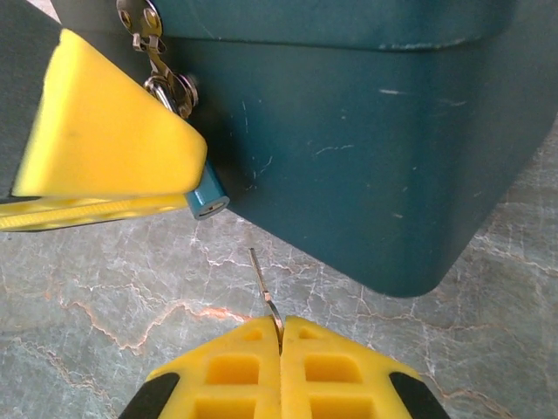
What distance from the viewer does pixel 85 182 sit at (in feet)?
0.232

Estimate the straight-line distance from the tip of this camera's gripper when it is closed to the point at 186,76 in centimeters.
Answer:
7.6

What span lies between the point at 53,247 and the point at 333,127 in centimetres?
35.2

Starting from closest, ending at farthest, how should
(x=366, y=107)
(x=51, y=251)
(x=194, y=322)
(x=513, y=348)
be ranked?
1. (x=366, y=107)
2. (x=513, y=348)
3. (x=194, y=322)
4. (x=51, y=251)

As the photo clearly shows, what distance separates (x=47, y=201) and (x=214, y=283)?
142mm

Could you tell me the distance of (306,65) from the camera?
6.4 cm

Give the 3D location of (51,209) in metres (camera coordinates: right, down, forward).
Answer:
(-0.053, 0.001, 0.077)

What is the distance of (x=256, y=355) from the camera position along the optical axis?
0.071 meters

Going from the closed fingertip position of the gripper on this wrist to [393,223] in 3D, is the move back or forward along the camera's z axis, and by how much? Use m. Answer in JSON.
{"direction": "back", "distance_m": 0.020}

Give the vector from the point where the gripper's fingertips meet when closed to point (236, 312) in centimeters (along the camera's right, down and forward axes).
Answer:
(-2.6, 2.4, 9.8)

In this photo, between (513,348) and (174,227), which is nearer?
(513,348)

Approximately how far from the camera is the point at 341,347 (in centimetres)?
7.3

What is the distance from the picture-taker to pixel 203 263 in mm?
218

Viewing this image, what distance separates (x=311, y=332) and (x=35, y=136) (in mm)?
73

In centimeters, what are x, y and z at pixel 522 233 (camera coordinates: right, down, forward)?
(9.6, 1.1, 13.5)

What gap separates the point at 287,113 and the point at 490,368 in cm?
12.1

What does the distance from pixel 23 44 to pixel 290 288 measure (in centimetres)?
14.6

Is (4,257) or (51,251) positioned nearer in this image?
(51,251)

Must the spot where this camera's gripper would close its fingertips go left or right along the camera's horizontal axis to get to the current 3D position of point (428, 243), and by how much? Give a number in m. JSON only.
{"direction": "right", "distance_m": 0.032}

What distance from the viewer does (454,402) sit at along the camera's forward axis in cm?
12.6

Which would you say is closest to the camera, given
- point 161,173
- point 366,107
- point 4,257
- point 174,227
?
point 366,107

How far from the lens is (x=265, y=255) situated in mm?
196

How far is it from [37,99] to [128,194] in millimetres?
25

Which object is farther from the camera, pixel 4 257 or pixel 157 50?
pixel 4 257

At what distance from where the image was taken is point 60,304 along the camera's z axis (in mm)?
284

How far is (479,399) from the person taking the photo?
123mm

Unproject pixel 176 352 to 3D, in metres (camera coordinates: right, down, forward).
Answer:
(-0.063, 0.087, 0.202)
